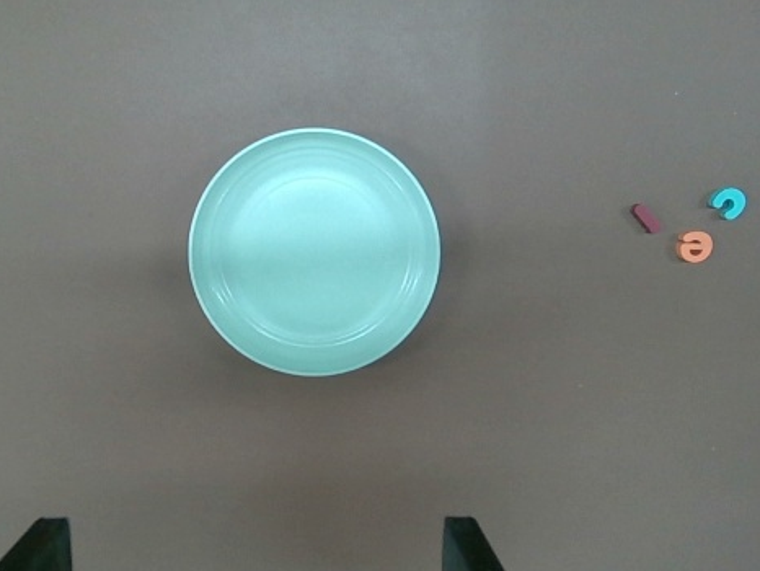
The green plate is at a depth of 51.4 centimetres.
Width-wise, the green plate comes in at 19.8 centimetres.
